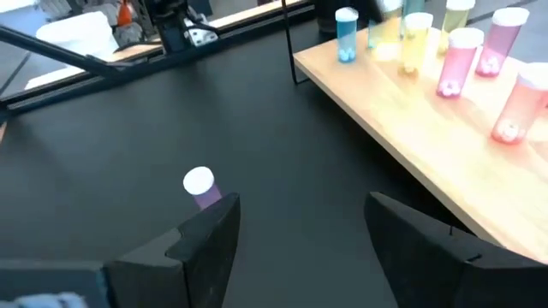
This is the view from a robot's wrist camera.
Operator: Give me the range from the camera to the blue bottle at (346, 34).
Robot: About 13.5in.
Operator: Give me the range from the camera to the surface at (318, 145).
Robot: About 13.1in.
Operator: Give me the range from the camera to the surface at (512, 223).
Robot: About 7.2in.
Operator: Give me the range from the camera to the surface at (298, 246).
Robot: About 9.7in.
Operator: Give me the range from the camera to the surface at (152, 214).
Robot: About 11.9in.
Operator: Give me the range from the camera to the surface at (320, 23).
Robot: About 20.8in.
